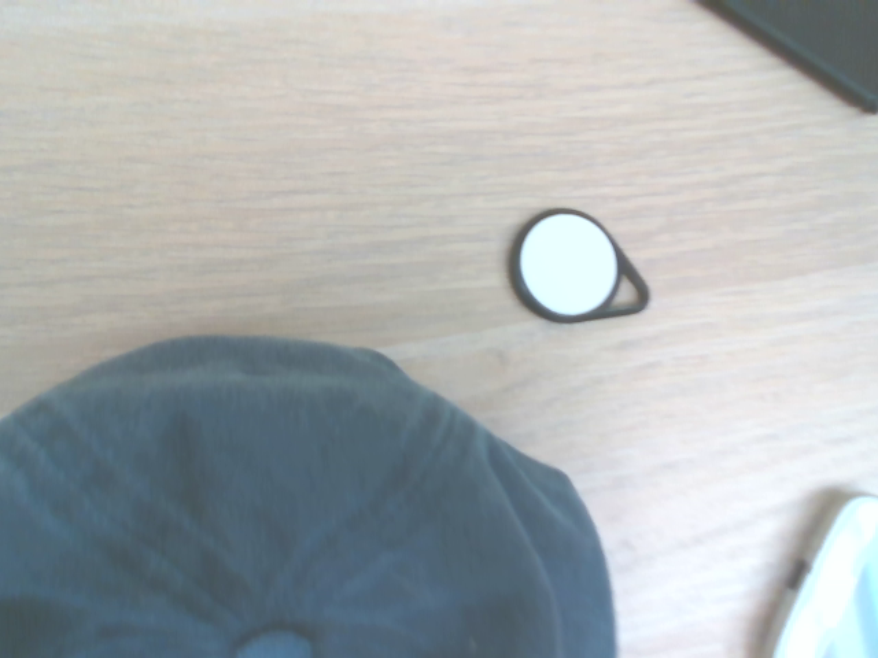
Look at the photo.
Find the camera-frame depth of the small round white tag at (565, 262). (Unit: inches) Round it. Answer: Roughly 10 in.
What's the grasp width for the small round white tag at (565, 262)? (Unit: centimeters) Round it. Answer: Somewhere near 3 cm.
